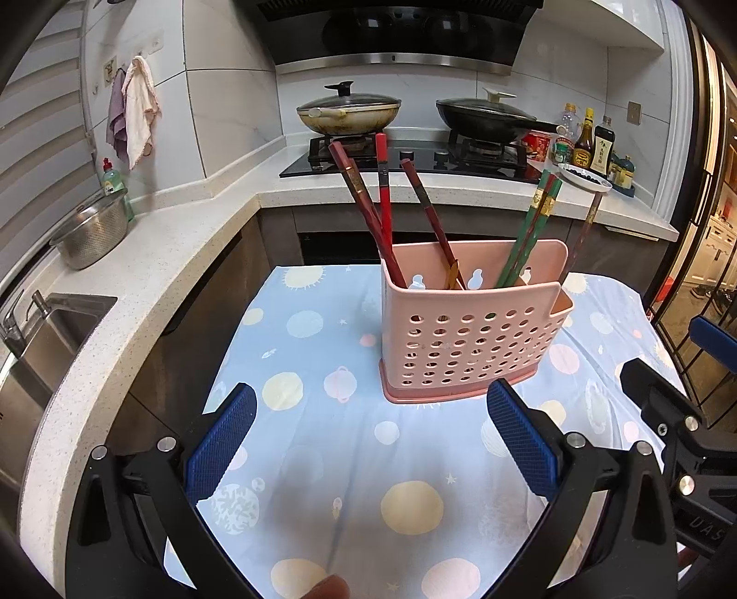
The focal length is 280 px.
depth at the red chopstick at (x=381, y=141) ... 17.4 cm.
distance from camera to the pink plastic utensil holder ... 21.7 cm.
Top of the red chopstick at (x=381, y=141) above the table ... 22.6 cm.
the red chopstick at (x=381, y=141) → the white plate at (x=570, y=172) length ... 79.2 cm.
